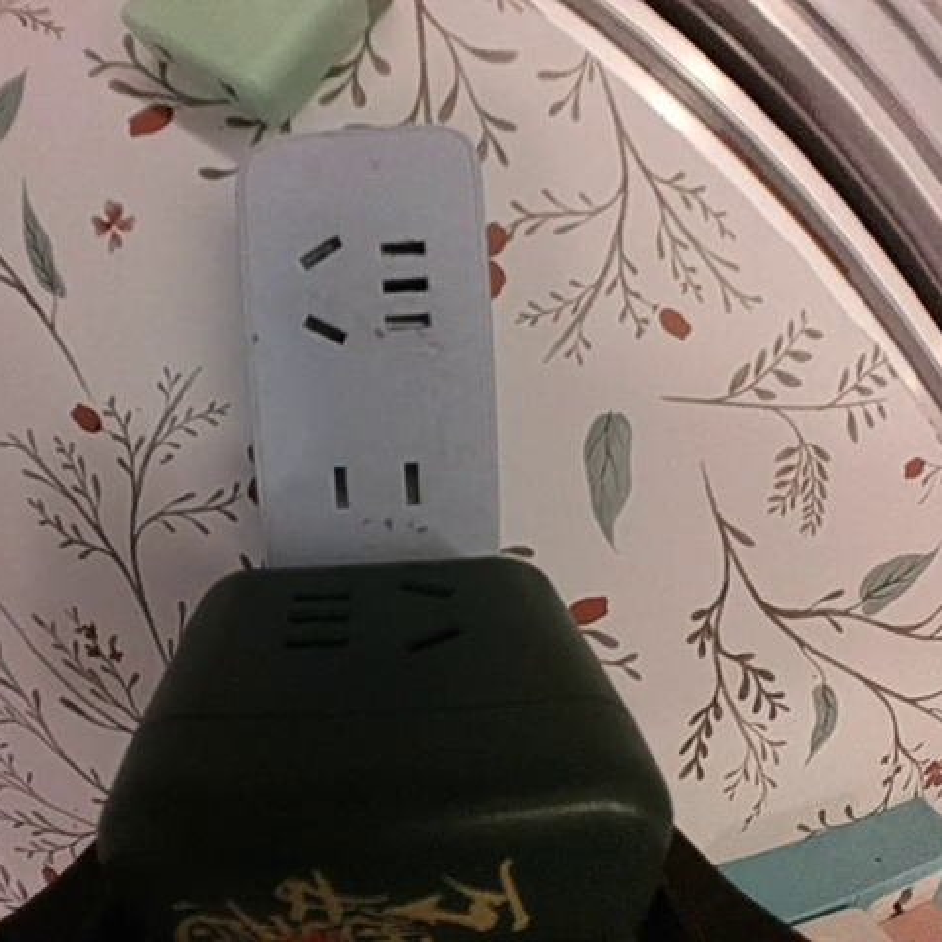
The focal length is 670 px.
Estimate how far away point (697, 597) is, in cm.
15.2
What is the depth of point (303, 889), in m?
0.051
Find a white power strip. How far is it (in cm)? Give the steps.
Pixel: (367, 344)
Edge pixels: (247, 355), (492, 336)
Size in pixels = √((492 − 247)² + (355 − 336)²) = 246 px
True size ≈ 4.3 cm
Depth = focal length × true size ÷ size in pixels = 670 × 4.3 ÷ 246 = 11.7 cm
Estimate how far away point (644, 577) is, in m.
0.151
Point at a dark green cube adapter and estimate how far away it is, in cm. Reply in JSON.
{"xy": [387, 768], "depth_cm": 5.6}
